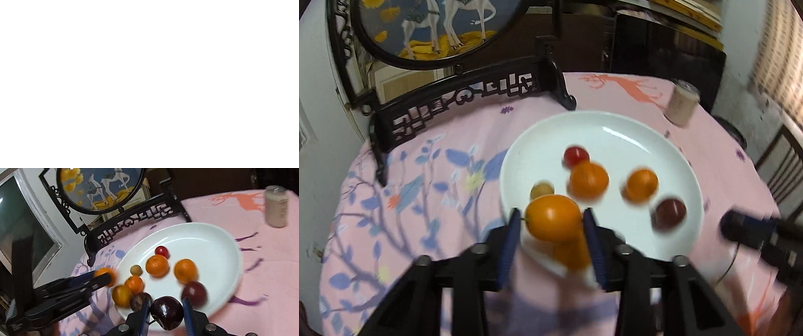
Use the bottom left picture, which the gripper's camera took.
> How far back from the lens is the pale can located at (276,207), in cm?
21.4 centimetres
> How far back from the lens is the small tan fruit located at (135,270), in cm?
29.0 centimetres
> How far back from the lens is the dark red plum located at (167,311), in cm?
11.3 centimetres
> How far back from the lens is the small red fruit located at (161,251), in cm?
29.2 centimetres
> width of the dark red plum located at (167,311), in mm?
31 millimetres
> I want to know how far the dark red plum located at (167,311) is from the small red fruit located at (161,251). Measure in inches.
7.6 inches
